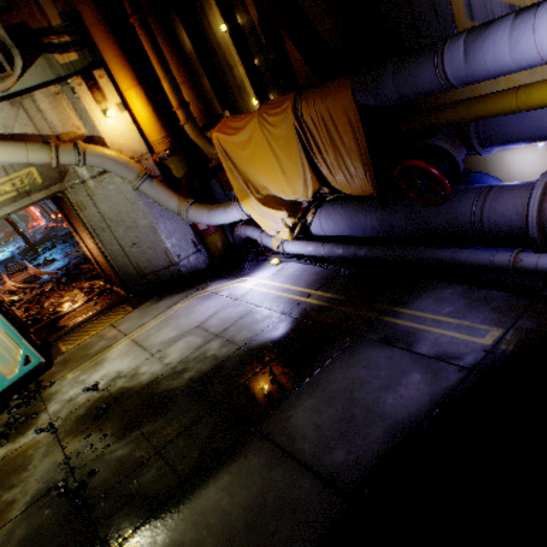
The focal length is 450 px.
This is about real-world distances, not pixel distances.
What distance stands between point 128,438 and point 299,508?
8.59 feet

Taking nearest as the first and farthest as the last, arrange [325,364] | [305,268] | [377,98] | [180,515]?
[180,515]
[325,364]
[377,98]
[305,268]

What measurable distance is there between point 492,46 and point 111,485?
543 centimetres

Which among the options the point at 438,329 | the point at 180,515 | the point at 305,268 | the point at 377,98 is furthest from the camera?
the point at 305,268

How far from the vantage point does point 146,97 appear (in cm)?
885

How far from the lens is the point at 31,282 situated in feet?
52.7

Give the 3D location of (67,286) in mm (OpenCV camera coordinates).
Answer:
(-5435, 400, 13092)

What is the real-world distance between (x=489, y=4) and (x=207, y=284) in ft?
20.5

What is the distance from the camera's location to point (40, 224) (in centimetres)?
3404

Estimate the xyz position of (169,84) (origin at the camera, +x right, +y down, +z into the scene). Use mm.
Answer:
(-1759, -3312, 8457)

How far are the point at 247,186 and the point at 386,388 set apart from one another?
17.0 ft

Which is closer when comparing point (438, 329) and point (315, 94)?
point (438, 329)

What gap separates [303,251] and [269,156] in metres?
1.64

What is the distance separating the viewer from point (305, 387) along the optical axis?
14.9 feet

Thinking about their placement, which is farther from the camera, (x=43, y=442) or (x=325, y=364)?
(x=43, y=442)

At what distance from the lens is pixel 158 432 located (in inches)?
198

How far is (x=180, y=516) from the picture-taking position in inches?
148

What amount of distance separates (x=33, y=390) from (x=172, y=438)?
401 cm

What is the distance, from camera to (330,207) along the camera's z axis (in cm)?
731

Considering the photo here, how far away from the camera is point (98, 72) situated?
8.67 m

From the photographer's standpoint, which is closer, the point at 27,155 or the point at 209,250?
the point at 27,155

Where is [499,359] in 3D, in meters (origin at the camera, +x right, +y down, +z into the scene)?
(1.94, 0.74, 3.63)

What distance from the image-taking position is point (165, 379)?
6.09 metres
